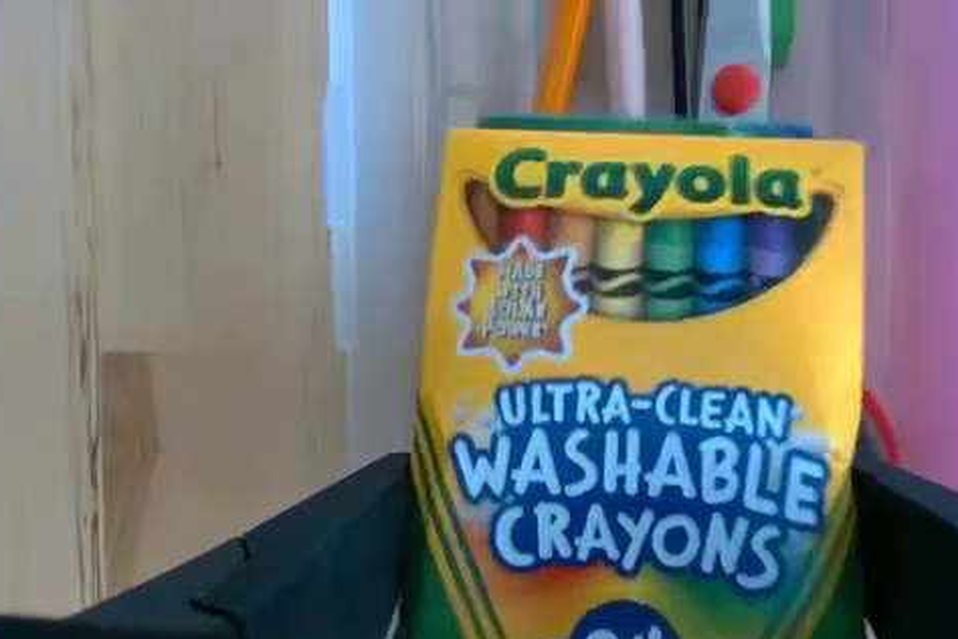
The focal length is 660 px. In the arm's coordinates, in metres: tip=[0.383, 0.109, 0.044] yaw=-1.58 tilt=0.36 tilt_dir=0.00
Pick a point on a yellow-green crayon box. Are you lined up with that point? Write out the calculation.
Yellow-green crayon box: pixel (631, 593)
Where the gripper would land: (627, 477)
Offset right in the picture ≈ -0.002 m
Offset up in the picture ≈ -0.011 m
Picture right, in the arm's axes = (cos(yaw), sin(yaw)) = (cos(-1.58), sin(-1.58)) = (-0.009, -1.000)
Picture up, in the arm's axes = (-sin(yaw), cos(yaw)) = (1.000, -0.009)
Move = offset right × picture right + offset up × picture up = -0.002 × (-0.009, -1.000) + (-0.011) × (1.000, -0.009) = (-0.011, 0.002) m
Target = tip + move = (0.383, 0.109) + (-0.011, 0.002) = (0.372, 0.111) m
Distance to move = √((-0.011)² + 0.002²) = 0.011 m
Lined up (within 0.02 m)? 0.011 < 0.02, so yes
